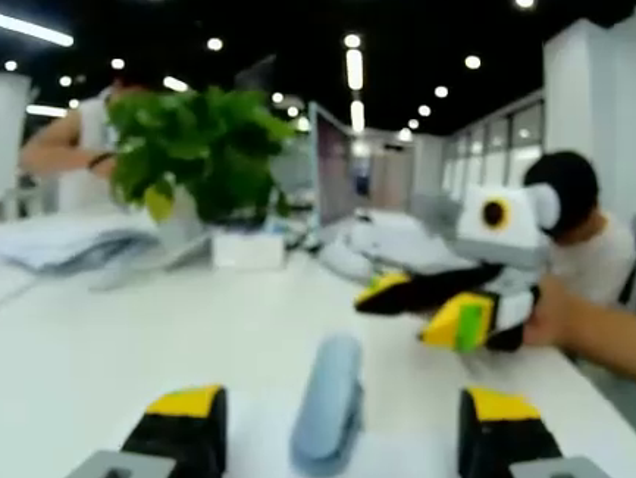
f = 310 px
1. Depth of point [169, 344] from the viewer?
21.8 cm
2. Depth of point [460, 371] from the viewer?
20.9 cm
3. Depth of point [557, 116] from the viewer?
204.1 cm
